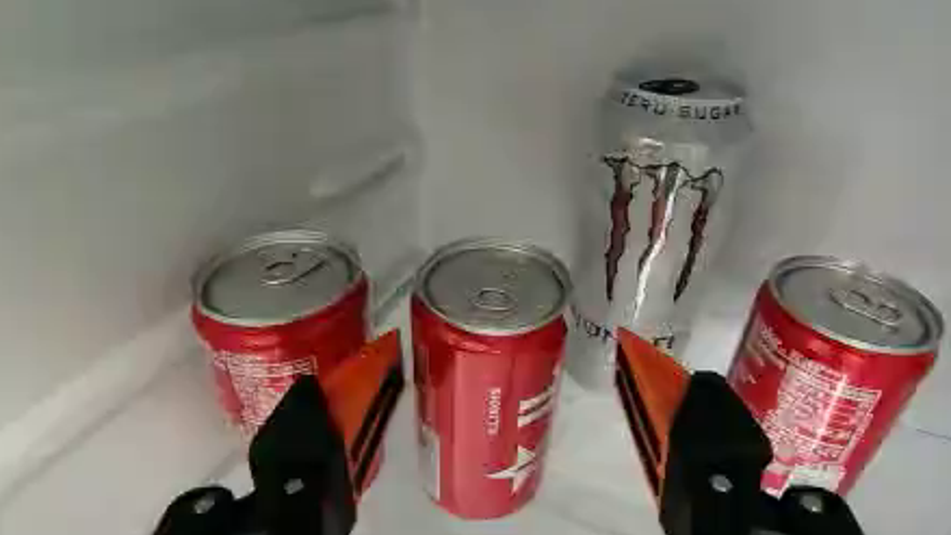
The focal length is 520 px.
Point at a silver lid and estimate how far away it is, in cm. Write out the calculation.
Location: (280, 282)
Edge pixels: (196, 283), (360, 270)
Span in pixels = √((360 - 196)² + (283 - 270)²) = 165 px
Real span ≈ 5.3 cm
Distance from the camera = focal length · real span / span in pixels = 520 · 5.3 / 165 = 16.7 cm
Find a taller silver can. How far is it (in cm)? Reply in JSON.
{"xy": [661, 222], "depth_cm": 20.9}
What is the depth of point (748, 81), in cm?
23.7
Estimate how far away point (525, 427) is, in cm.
18.4
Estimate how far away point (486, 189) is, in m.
0.308
